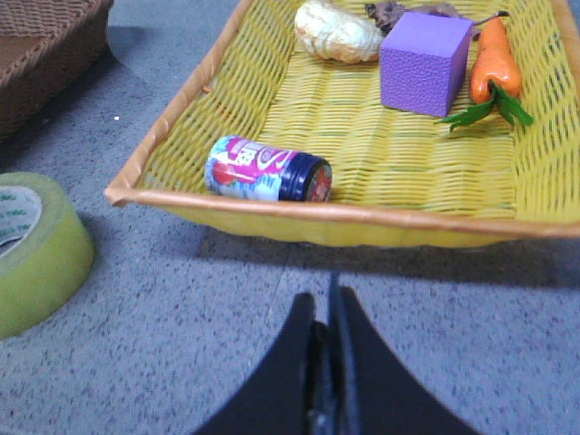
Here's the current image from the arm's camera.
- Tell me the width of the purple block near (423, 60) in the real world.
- Approximately 8cm.
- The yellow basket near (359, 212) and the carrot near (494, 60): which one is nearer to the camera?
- The yellow basket.
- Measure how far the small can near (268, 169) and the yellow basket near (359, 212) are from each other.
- Approximately 8cm.
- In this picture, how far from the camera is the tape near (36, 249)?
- Approximately 30cm.
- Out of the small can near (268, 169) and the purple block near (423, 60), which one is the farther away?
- The purple block.
